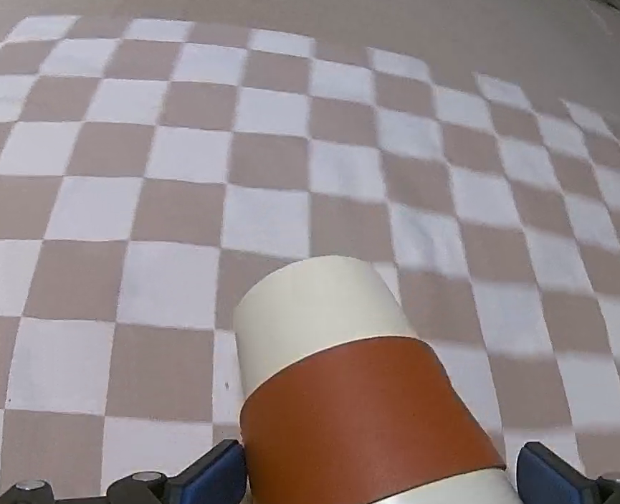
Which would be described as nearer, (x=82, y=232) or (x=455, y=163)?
(x=82, y=232)

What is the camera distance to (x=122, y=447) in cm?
17.6

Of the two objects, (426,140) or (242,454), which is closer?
(242,454)

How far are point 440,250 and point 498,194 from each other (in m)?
0.066

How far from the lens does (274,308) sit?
159 millimetres

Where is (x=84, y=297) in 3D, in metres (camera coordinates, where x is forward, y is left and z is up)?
(0.207, 0.093, -0.016)

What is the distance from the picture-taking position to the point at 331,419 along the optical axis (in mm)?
125

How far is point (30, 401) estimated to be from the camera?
0.582 ft

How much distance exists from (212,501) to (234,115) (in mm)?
218

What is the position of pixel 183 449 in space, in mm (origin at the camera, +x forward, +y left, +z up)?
(181, 47, -70)

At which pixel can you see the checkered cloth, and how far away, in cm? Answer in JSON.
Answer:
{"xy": [169, 204], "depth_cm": 24.2}

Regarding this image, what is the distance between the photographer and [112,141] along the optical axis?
259 millimetres

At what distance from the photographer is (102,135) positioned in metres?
0.260

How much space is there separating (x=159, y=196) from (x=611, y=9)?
964mm

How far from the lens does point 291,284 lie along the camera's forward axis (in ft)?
0.534

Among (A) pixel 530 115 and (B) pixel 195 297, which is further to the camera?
(A) pixel 530 115

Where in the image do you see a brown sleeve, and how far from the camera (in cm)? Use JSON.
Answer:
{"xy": [363, 426], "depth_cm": 12.0}

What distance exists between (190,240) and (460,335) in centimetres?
12.9

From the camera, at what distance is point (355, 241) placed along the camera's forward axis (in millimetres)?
253
